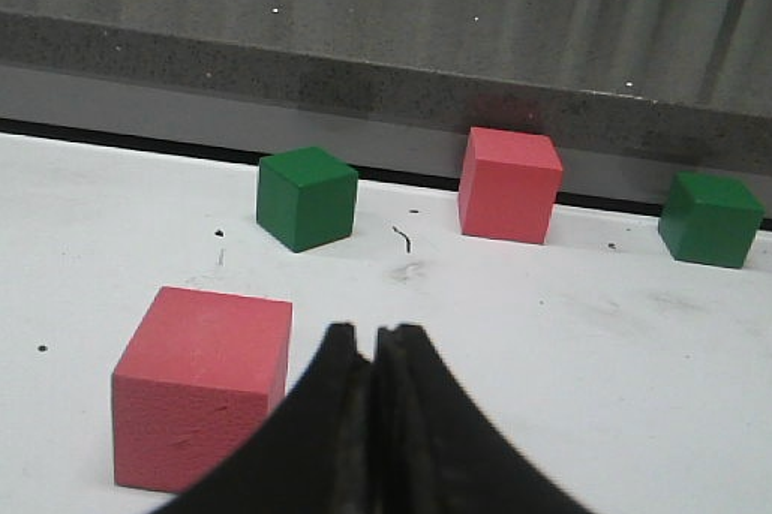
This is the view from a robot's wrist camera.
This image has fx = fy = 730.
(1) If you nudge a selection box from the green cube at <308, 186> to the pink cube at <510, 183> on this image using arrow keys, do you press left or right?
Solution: right
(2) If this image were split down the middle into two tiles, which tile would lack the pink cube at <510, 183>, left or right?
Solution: left
